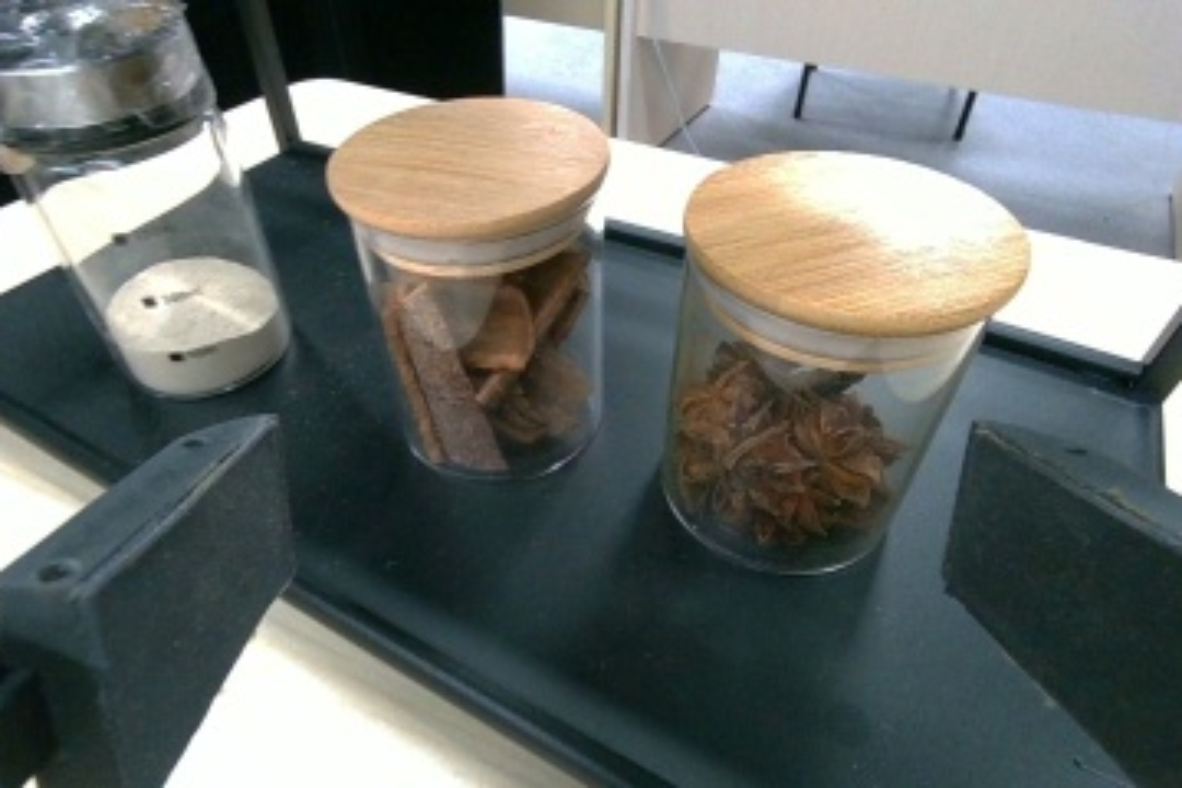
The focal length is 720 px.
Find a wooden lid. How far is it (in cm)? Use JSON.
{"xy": [858, 244], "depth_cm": 14.1}
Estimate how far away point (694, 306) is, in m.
0.16
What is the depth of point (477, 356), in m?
0.18
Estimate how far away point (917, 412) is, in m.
0.15
